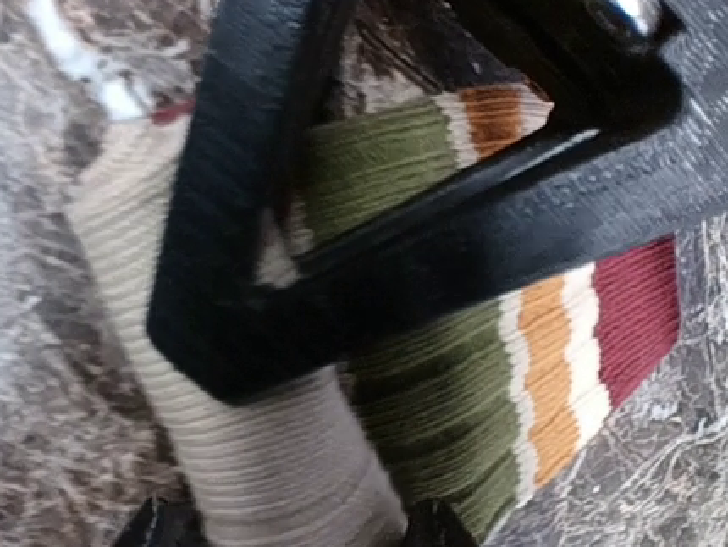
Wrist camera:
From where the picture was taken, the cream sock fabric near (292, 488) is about 3.1 inches away.
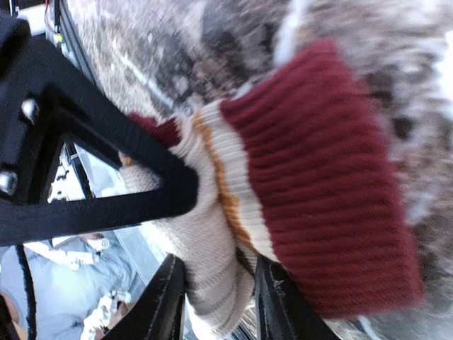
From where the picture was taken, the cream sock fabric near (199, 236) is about 3.3 inches away.
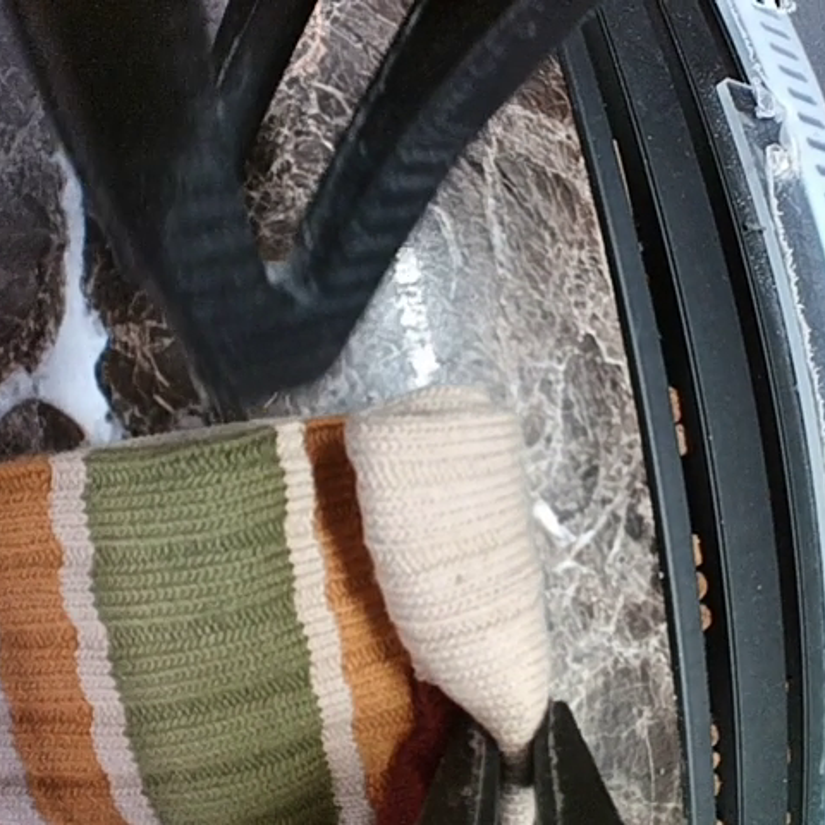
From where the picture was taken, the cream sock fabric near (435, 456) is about 3.2 inches away.
